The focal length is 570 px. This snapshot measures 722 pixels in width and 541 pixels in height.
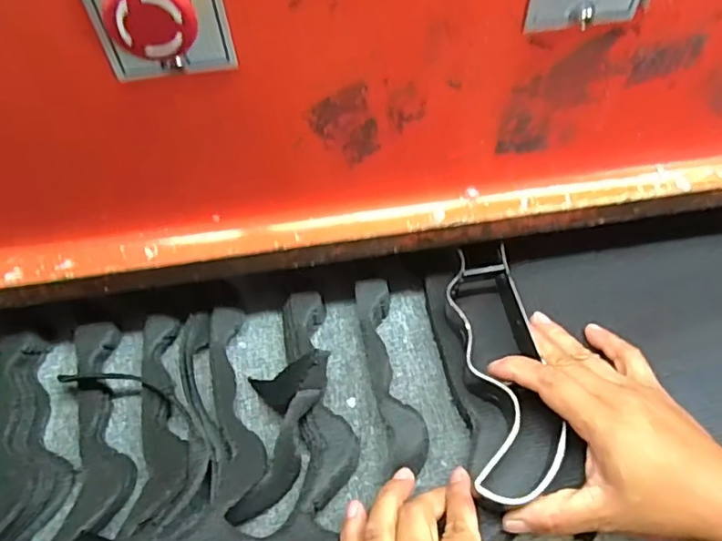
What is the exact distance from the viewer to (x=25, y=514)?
0.359m

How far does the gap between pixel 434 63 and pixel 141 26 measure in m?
0.151

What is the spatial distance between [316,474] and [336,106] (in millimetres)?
228

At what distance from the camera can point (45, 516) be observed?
0.367 m

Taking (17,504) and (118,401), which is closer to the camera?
(17,504)

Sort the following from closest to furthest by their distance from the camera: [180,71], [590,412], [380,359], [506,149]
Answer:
[180,71]
[590,412]
[506,149]
[380,359]

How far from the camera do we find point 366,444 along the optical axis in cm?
39.8

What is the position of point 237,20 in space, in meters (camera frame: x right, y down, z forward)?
(-0.059, -0.120, 0.275)

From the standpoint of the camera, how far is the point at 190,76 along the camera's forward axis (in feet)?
0.952

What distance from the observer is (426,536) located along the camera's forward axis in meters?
0.325

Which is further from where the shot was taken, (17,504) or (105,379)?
(105,379)

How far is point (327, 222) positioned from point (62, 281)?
0.586 feet

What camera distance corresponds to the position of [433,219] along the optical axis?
0.394 m

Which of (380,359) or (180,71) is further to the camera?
(380,359)

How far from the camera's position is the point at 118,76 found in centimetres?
28.5

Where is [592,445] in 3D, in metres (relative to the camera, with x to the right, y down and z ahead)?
(0.133, 0.101, 0.329)

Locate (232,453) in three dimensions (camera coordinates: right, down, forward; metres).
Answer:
(-0.084, 0.119, 0.372)

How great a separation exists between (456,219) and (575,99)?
0.105 metres

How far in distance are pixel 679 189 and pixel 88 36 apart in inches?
15.07

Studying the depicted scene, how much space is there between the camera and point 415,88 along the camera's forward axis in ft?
1.061

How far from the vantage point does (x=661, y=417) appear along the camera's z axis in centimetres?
33.3

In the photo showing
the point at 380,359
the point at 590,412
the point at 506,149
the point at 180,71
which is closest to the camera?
the point at 180,71

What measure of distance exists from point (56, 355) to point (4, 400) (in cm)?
5.1
